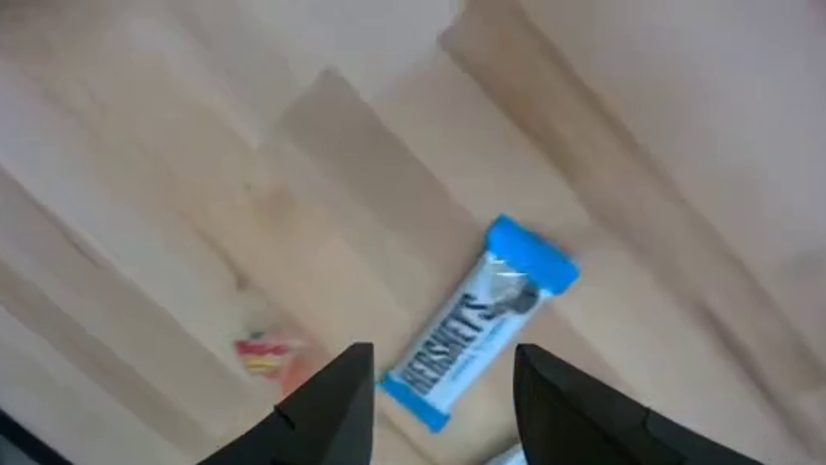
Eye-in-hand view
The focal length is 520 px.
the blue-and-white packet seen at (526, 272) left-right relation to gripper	right
